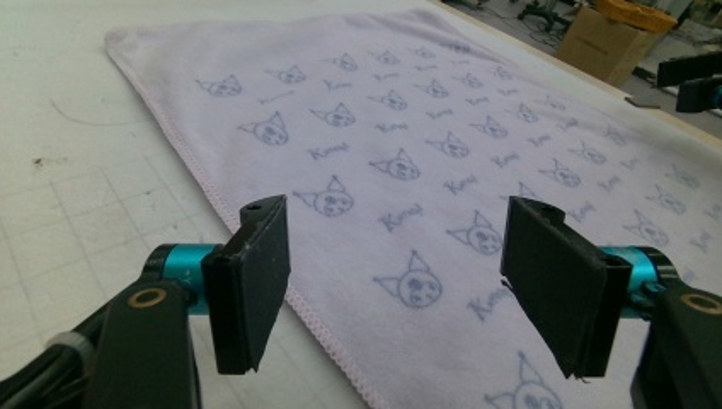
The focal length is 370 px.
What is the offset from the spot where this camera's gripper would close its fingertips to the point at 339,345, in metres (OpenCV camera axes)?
(-0.018, 0.045, 0.021)

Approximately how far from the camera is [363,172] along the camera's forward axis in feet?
0.688

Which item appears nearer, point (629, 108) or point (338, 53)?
point (338, 53)

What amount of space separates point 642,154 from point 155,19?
423 millimetres

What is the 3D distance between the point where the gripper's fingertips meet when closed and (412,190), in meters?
0.098

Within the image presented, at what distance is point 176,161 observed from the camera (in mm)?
187

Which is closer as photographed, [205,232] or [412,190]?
[205,232]

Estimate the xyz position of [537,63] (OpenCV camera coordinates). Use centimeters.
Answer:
(21.2, -16.6, 43.8)

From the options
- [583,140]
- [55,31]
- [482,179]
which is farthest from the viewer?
[583,140]

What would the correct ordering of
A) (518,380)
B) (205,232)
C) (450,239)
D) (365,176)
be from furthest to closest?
(365,176), (450,239), (205,232), (518,380)

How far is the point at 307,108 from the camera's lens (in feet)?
0.814

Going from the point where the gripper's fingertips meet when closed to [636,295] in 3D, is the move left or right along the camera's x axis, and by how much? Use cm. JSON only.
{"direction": "right", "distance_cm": 4.3}

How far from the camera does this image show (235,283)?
0.224ft

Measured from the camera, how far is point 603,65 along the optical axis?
7.526ft

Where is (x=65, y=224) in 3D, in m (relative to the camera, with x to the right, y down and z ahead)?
(-0.119, 0.008, 0.147)

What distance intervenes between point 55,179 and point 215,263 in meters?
0.146

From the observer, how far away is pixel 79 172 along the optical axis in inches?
6.61

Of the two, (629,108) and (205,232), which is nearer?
(205,232)

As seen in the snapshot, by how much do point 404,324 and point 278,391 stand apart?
0.172 feet

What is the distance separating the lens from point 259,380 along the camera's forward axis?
0.398 feet

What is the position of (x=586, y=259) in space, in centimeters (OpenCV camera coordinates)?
(4.4, 1.1, 7.2)

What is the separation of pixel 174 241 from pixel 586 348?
0.480 feet

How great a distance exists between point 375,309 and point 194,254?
0.088m

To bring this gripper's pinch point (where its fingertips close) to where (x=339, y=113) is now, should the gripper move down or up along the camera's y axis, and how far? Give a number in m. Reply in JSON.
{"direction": "up", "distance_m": 0.068}

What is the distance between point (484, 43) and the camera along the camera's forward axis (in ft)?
1.516

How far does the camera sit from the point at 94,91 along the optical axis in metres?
0.214

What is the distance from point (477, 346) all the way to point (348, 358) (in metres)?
0.052
